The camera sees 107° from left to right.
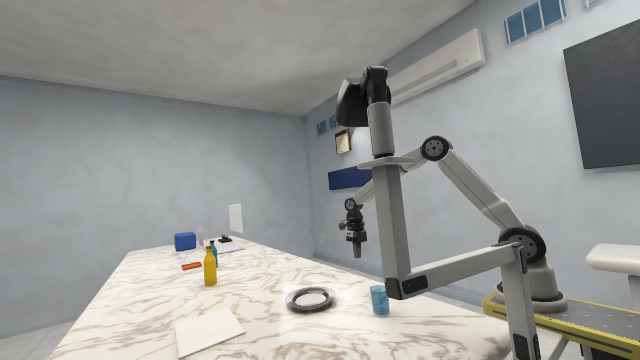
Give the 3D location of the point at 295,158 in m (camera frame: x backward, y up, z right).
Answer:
(-5.311, 0.482, -0.549)

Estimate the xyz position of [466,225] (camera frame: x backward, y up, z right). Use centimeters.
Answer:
(-267.0, -51.3, 165.1)

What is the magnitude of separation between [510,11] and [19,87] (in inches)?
230.17

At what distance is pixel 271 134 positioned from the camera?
16.565 feet

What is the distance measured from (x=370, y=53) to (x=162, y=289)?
136.73 inches

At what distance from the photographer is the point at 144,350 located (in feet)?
2.519

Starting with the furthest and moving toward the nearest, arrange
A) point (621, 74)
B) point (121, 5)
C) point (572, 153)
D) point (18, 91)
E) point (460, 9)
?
point (18, 91) → point (460, 9) → point (121, 5) → point (572, 153) → point (621, 74)

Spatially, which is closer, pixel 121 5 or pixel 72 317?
pixel 121 5

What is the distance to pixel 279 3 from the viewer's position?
232.7cm

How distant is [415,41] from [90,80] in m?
4.506

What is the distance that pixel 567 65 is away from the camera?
6.341ft

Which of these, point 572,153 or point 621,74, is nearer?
point 621,74

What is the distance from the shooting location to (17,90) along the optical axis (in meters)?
3.094

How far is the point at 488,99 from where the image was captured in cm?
245.4

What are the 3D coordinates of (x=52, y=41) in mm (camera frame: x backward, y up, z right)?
(-2548, 1489, -2877)

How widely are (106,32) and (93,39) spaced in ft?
0.756

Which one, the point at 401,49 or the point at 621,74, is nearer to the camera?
the point at 621,74

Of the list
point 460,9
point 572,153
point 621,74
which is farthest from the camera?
point 460,9

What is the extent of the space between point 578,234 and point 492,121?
3.967ft

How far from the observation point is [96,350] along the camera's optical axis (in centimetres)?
79.4

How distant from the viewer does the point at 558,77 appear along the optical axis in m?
2.024

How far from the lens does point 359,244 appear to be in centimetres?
89.1

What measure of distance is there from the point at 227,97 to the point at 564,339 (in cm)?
468.8
